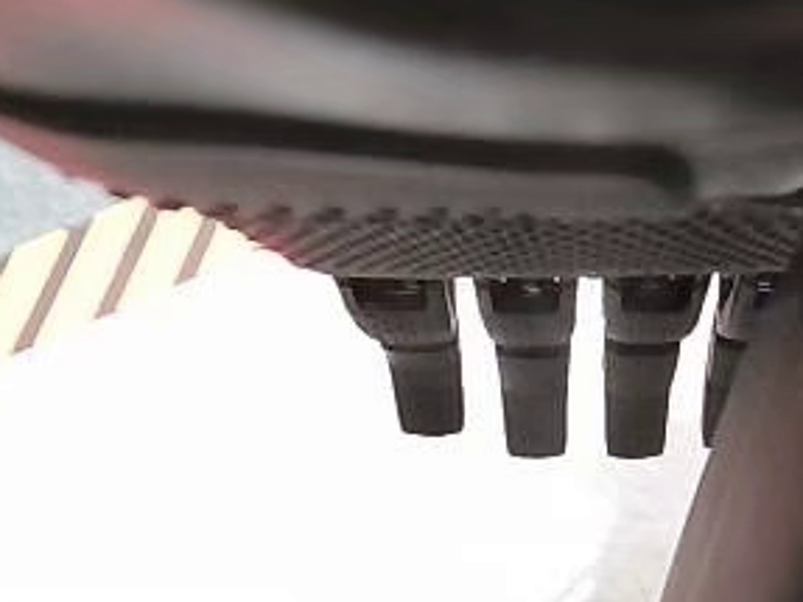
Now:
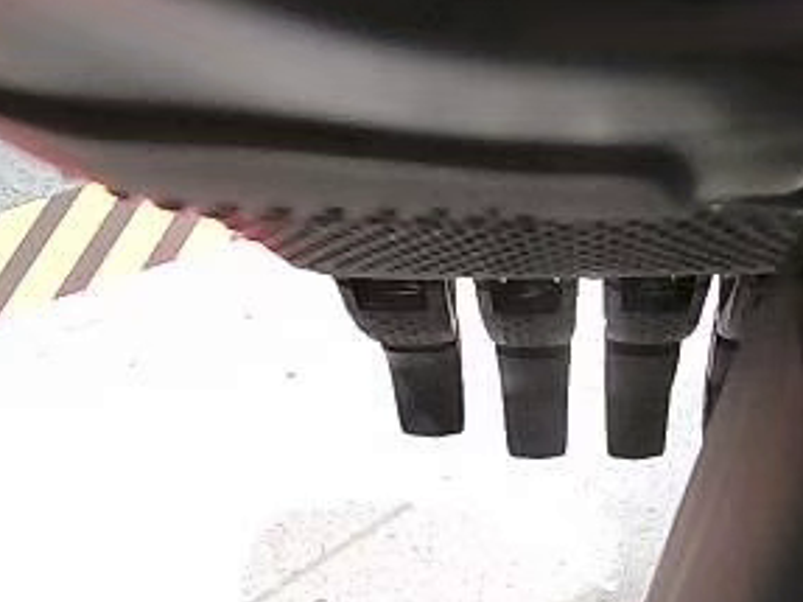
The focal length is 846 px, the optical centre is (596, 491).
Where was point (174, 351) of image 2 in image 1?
[49, 433]
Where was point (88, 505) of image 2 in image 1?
out of view
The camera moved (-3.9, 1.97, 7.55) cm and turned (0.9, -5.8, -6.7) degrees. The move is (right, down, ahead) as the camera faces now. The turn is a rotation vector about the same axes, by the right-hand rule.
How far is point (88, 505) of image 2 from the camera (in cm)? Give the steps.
Match in image 1: out of view, so can't triangulate
Estimated depth ~ 55.2 cm
